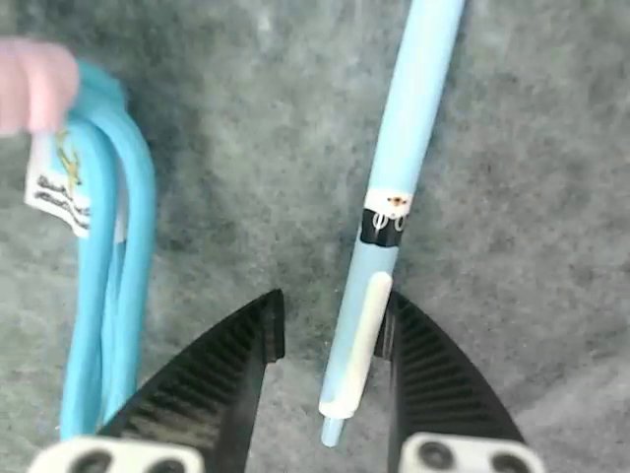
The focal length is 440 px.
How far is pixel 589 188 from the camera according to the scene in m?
0.11

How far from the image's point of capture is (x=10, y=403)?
0.13 m

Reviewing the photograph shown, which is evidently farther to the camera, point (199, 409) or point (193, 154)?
point (193, 154)

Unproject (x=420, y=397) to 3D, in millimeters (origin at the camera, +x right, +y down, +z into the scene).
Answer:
(19, 32, 89)

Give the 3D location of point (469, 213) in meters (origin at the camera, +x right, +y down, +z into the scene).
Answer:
(0.036, -0.006, 0.111)

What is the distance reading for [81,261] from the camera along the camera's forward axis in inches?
4.12

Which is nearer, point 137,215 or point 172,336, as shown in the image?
point 137,215

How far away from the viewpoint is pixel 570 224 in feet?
0.37

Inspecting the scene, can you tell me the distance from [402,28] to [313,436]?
0.375ft

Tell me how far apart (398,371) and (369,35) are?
0.07 metres

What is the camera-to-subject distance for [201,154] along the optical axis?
10.5 centimetres

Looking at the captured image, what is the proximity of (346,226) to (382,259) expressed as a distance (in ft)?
0.04

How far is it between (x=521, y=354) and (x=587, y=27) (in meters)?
0.08

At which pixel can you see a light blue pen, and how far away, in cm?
(404, 148), 9.9 cm

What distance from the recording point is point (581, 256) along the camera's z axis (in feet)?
0.38

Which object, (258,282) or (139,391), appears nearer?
(139,391)

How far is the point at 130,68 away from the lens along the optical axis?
0.10m

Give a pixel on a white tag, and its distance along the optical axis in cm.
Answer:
(57, 181), 10.5 cm

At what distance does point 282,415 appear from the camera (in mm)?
133
